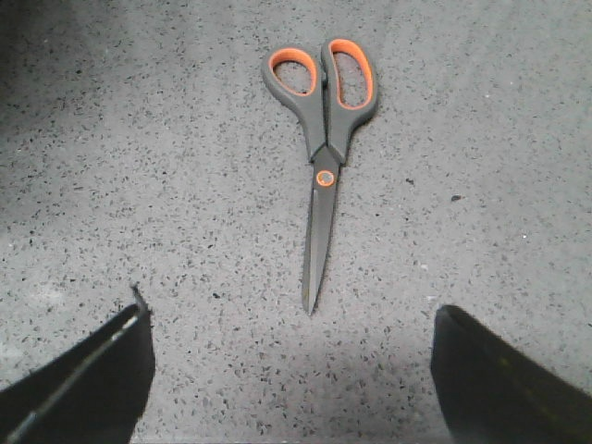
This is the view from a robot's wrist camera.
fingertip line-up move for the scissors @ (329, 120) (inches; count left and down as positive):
[-0.8, -1.0]
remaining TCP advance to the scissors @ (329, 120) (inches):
7.6
